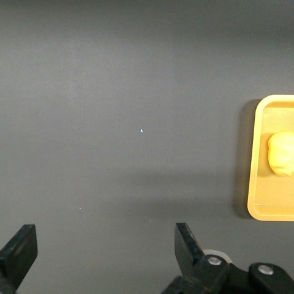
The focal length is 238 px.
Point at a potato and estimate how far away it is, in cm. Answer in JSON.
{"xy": [286, 153], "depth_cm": 46.2}
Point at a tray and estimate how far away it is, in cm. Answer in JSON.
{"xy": [253, 153], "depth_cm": 48.9}
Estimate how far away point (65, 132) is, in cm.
51.3
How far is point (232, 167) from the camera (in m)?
0.52
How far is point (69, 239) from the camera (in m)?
0.55
